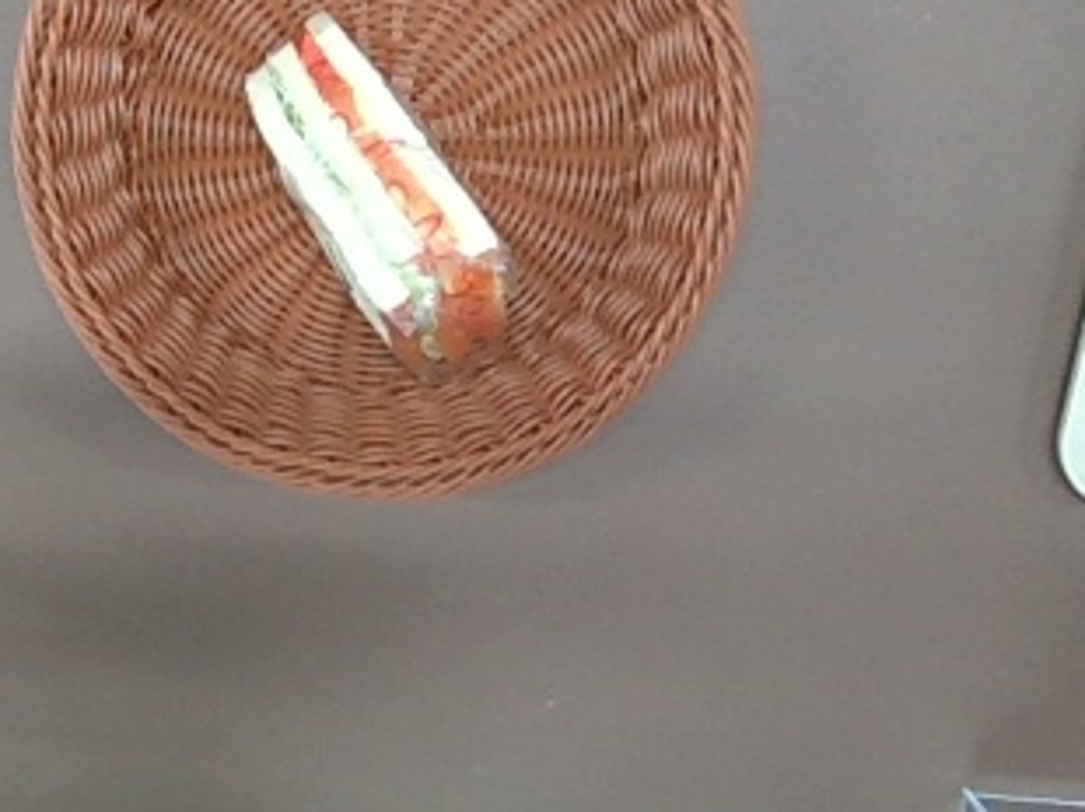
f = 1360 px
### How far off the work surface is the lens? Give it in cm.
59.9 cm

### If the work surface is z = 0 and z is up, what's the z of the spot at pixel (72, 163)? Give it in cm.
4.1 cm

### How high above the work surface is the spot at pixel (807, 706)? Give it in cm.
0.0 cm

